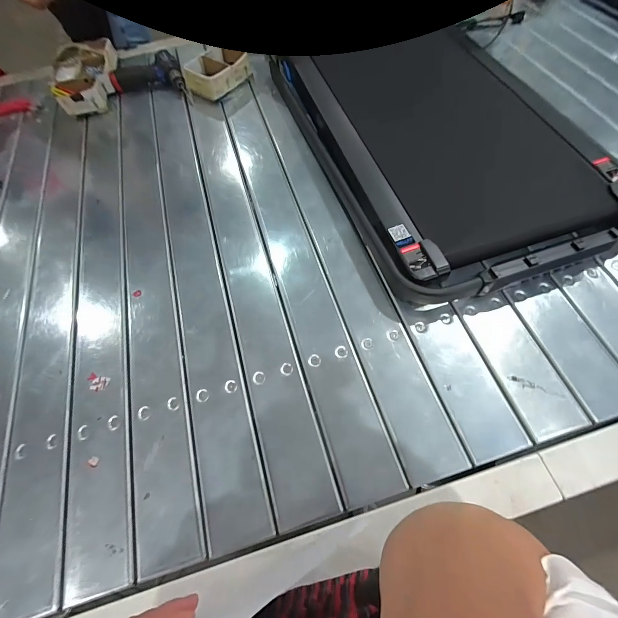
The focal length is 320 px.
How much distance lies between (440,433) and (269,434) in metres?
0.27

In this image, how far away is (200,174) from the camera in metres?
0.84

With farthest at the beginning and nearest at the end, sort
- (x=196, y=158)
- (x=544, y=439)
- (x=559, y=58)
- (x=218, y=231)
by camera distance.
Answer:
(x=559, y=58) → (x=196, y=158) → (x=218, y=231) → (x=544, y=439)

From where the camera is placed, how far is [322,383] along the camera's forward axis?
0.55 meters

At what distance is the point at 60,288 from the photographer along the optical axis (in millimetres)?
743

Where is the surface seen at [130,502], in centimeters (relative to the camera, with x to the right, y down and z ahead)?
(-26.9, 29.2, 48.8)

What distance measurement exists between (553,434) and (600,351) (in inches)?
6.63

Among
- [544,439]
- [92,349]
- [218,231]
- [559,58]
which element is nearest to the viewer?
[544,439]

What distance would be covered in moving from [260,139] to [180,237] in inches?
15.06

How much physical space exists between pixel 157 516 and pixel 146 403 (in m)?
0.17

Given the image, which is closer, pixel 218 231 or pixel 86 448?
pixel 86 448

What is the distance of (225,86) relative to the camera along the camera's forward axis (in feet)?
3.21

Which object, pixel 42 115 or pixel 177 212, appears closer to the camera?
pixel 177 212

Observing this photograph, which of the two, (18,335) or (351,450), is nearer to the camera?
(351,450)

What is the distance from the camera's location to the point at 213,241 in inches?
28.40

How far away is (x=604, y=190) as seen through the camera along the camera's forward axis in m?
0.63

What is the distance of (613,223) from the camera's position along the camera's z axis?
0.62 meters

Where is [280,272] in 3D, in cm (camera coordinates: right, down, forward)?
(-5.9, -7.5, 67.1)

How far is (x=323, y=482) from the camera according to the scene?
1.590 feet

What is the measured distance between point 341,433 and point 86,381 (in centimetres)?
46.3

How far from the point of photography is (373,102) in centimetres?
77.9

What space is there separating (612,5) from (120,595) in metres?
2.04

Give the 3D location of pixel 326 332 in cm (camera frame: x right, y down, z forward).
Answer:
(3.1, 4.2, 59.6)
